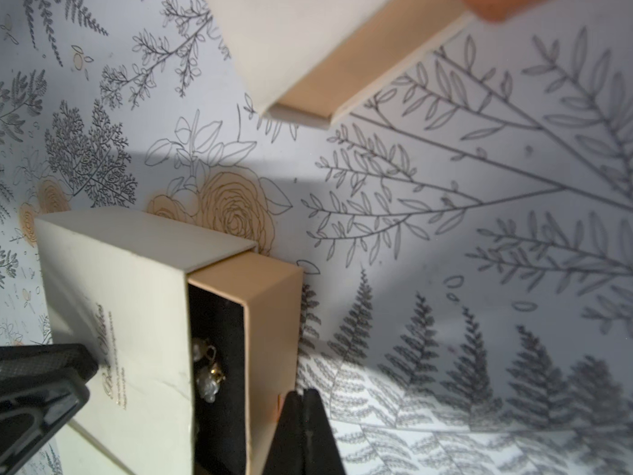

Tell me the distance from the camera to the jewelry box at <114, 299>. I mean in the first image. 102 millimetres.
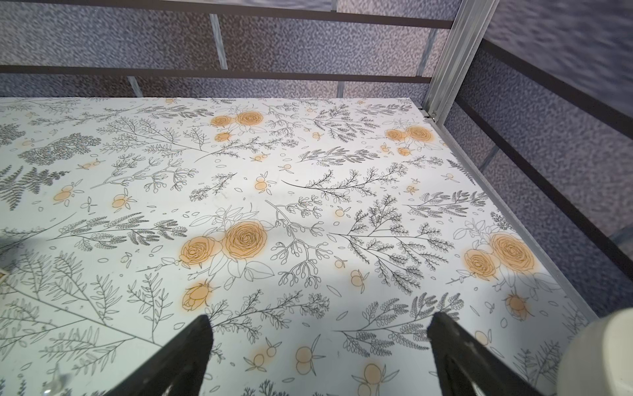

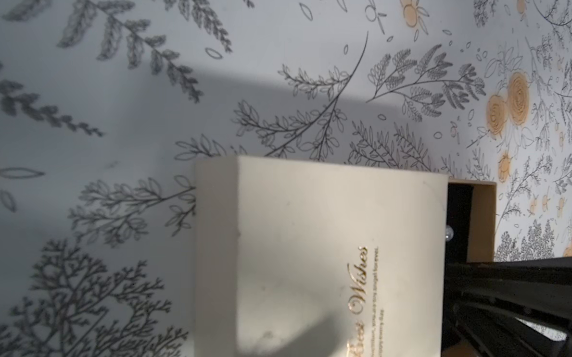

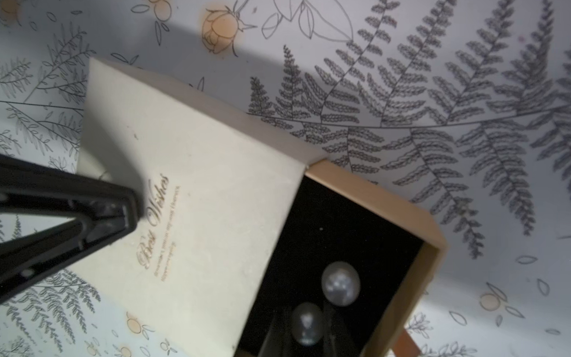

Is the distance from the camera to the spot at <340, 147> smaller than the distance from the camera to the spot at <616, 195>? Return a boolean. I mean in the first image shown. False
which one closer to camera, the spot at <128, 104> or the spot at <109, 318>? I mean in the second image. The spot at <109, 318>.
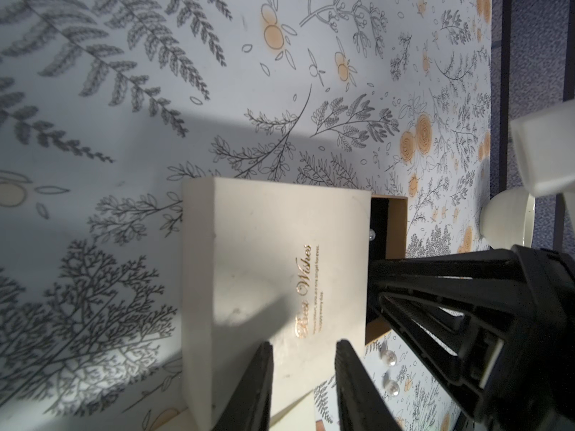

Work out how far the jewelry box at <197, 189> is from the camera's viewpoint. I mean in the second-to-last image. 91 millimetres.
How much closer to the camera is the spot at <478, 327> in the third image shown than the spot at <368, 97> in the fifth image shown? 57 millimetres.
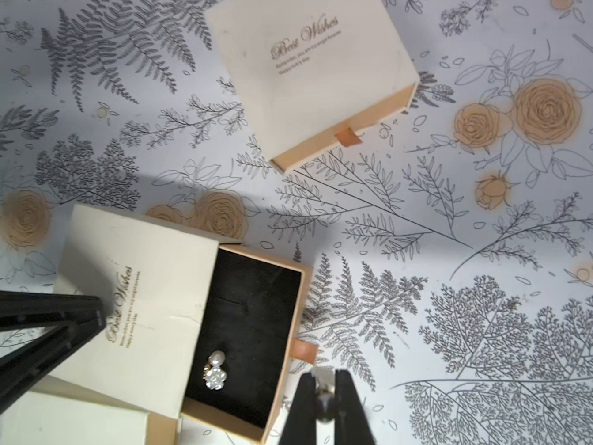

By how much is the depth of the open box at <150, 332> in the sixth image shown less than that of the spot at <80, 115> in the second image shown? 140 millimetres.
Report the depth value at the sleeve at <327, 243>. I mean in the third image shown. 95 millimetres.
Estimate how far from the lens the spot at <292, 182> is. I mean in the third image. 90 millimetres.
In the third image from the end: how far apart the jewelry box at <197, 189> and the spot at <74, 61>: 119 millimetres.
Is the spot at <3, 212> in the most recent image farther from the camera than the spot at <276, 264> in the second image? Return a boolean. True
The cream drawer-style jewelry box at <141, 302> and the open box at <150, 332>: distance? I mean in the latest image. 17 millimetres.
